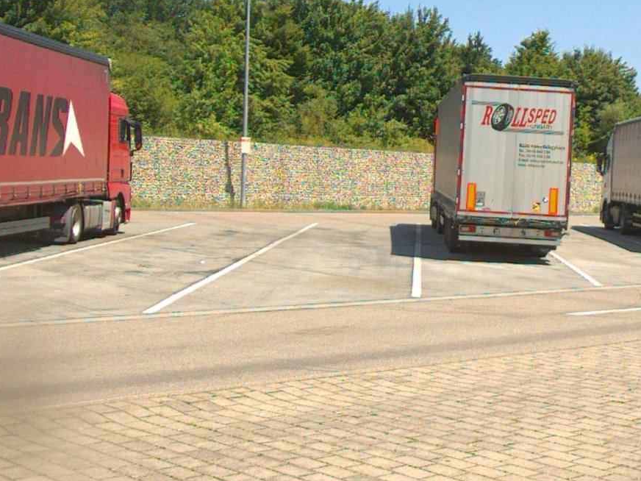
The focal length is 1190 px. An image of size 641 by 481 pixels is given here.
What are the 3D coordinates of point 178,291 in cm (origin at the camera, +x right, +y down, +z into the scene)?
(-215, 74, 1846)

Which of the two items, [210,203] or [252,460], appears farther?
[210,203]

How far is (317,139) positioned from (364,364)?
4352 centimetres

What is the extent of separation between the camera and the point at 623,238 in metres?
38.0

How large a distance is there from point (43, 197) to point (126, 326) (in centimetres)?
1060

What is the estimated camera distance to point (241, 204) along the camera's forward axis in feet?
160

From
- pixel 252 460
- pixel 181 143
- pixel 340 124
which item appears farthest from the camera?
pixel 340 124

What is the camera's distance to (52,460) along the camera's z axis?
6.32m

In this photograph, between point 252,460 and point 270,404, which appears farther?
point 270,404

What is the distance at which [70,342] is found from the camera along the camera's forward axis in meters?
12.5

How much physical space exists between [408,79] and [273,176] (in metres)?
12.3

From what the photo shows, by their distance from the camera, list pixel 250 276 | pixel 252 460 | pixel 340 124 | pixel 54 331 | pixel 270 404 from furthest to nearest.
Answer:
pixel 340 124 > pixel 250 276 > pixel 54 331 > pixel 270 404 > pixel 252 460

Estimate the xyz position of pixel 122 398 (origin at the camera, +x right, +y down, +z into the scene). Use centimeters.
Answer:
(-142, 109, 883)

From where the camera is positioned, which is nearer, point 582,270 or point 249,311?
point 249,311

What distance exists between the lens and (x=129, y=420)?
24.3 feet

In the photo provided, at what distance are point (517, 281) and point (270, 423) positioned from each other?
15.3 meters

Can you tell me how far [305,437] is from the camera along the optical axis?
6975 millimetres

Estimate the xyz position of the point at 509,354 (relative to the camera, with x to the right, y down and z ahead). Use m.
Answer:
(1.66, 0.95, 10.34)

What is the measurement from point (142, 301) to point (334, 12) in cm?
4273

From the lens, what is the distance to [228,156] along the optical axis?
48.9 metres

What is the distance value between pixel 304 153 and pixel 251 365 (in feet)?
135

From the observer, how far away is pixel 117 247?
85.9 feet

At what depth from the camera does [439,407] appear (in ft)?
26.3
